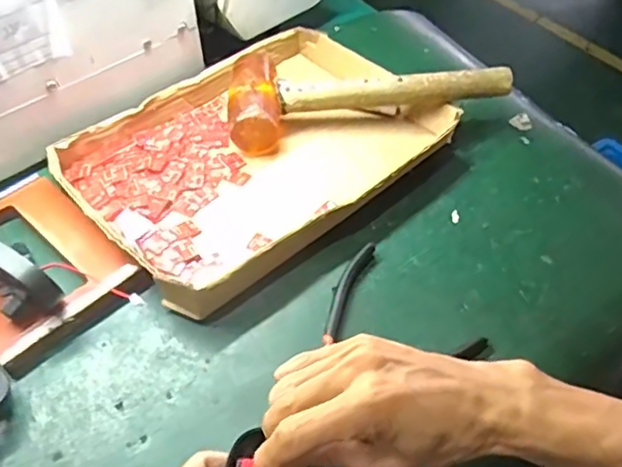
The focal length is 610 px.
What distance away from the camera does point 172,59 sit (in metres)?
0.610

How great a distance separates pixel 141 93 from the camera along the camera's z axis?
1.972ft

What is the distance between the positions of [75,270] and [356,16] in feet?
1.558

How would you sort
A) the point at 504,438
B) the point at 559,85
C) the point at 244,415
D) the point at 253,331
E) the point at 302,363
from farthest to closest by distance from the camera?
1. the point at 559,85
2. the point at 253,331
3. the point at 244,415
4. the point at 302,363
5. the point at 504,438

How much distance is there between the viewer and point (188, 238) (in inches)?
20.37

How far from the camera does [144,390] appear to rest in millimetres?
440

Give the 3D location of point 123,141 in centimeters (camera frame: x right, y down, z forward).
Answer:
(-18.1, -8.9, 59.5)

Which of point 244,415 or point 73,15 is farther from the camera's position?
point 73,15

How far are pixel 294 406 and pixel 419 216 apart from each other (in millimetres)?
264

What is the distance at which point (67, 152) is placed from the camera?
566 mm

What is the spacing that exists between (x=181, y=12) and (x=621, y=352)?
1.639 feet

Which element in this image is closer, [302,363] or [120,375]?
[302,363]

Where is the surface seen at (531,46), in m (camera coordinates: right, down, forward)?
(0.820, -0.693, 2.205)

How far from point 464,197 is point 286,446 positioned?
0.324 metres

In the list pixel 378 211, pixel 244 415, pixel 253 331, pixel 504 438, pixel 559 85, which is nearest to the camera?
pixel 504 438

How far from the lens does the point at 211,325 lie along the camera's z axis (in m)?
0.473

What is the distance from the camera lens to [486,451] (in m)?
0.330

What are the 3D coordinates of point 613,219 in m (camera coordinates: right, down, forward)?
(0.273, -0.012, 0.531)

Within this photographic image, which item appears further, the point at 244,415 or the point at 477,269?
the point at 477,269

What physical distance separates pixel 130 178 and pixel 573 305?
39.6 cm

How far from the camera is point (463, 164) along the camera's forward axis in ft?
1.927

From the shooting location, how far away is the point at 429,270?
50.6 centimetres

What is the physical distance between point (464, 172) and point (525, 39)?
188.1 cm
